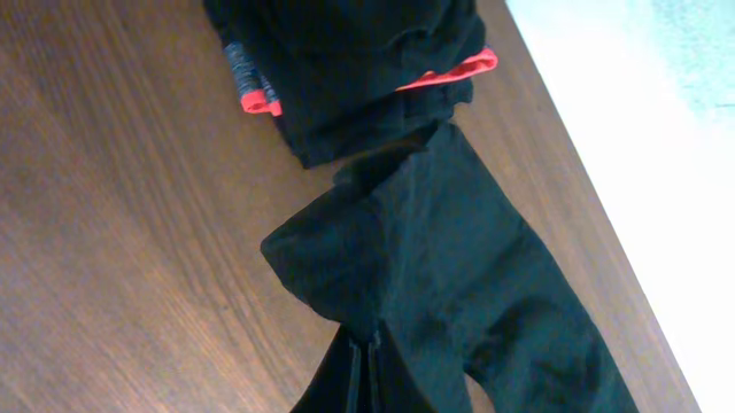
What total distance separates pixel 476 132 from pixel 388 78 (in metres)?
0.147

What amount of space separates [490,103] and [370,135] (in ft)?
0.538

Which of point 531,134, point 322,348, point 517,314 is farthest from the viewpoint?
point 531,134

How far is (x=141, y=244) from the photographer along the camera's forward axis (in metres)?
0.238

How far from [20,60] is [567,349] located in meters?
0.511

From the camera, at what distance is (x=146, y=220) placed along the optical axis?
24.0 cm

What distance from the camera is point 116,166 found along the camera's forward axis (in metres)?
0.235

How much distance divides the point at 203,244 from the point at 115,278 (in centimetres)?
5.4

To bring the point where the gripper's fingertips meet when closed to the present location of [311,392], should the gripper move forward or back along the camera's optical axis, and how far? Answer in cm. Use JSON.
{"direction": "back", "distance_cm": 3.4}

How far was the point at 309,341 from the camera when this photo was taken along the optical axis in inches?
11.04

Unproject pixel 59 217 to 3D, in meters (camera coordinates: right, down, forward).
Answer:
(-0.184, 0.006, 0.220)

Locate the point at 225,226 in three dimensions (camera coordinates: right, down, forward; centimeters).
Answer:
(-10.0, 1.4, 26.1)

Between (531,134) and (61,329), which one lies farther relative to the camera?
(531,134)

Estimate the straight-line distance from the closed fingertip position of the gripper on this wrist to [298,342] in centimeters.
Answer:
20.0

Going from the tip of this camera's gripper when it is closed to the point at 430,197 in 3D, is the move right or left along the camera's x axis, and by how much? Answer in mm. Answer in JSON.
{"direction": "right", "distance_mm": 54}

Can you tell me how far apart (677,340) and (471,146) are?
0.420 meters

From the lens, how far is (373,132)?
0.295 metres

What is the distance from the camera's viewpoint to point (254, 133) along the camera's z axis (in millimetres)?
276

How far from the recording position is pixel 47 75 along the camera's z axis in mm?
224

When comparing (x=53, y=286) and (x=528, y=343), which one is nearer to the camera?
(x=53, y=286)

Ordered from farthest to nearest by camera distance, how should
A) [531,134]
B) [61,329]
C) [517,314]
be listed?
[531,134]
[517,314]
[61,329]

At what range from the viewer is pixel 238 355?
0.257 meters

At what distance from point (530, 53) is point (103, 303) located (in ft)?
1.511

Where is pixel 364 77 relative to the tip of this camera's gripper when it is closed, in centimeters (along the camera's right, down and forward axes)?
(-0.2, -12.3, 16.0)

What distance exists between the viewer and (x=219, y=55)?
0.269 metres

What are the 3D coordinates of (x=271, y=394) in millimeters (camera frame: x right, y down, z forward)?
(-69, 134, 264)

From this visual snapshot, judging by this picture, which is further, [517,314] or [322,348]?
[517,314]
